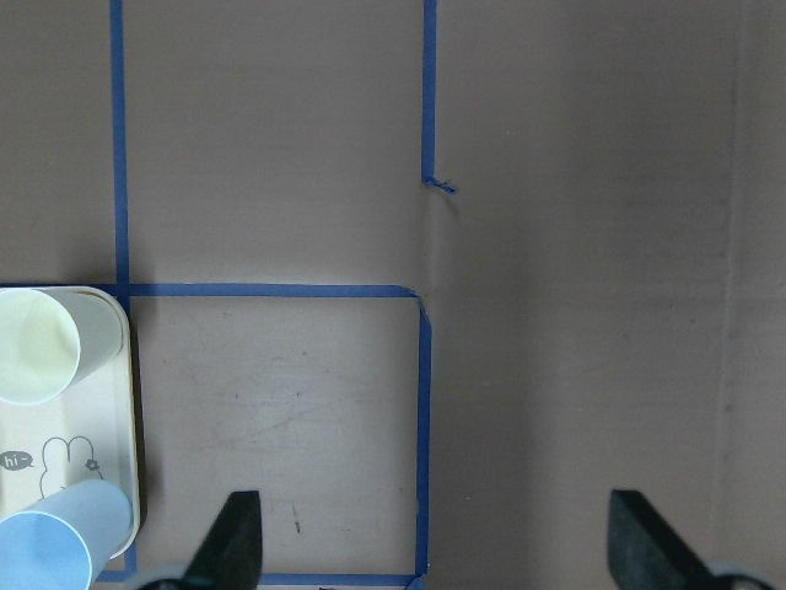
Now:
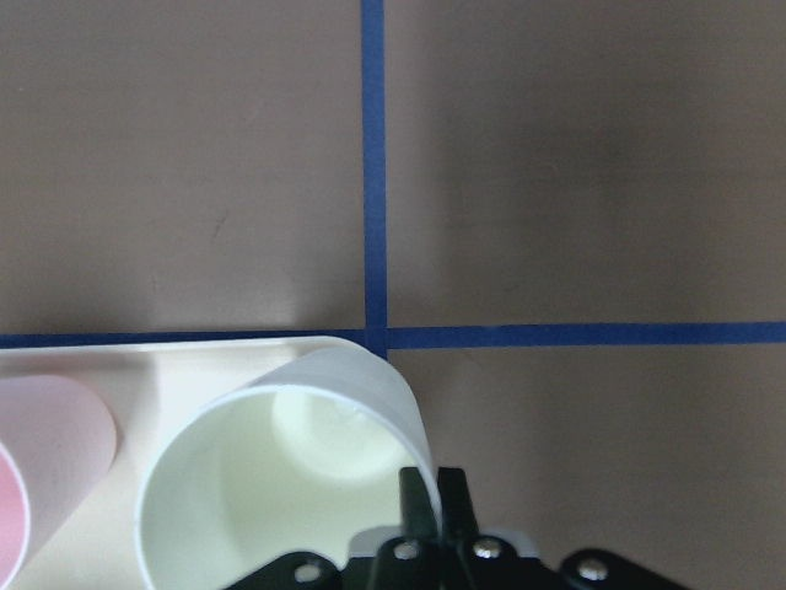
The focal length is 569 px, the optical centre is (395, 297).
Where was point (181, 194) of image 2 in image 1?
[10, 204]
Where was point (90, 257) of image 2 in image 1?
out of view
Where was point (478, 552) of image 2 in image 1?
on the gripper
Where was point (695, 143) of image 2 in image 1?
[304, 180]
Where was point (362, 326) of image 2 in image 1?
[115, 282]
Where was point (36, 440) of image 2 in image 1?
out of view
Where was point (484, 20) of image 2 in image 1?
[180, 108]
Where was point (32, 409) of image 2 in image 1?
out of view
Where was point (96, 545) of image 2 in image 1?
out of view
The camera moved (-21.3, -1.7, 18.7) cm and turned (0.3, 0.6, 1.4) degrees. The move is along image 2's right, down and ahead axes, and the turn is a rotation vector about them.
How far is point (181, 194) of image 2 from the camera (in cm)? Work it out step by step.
In image 1: (10, 204)
Lens distortion: small
Corrected for the turn = (10, 204) rotated by (-0.3, -0.6, -1.4) degrees = (-1, 216)
Disparity in x = -1 - 181 = -182 px
Pixels from centre = -1 - 395 = -396 px
Depth = (focal length * move right - pixels from centre * move ahead) / disparity = (569 * (-21.3) - (-396) * 18.7) / (-182) = (-12119.7 - (-7405.2)) / (-182) = -4714.5 / (-182) = 25.9 cm
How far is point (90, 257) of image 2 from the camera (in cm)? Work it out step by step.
In image 1: out of view, so can't triangulate
Depth by eye: about 25.6 cm
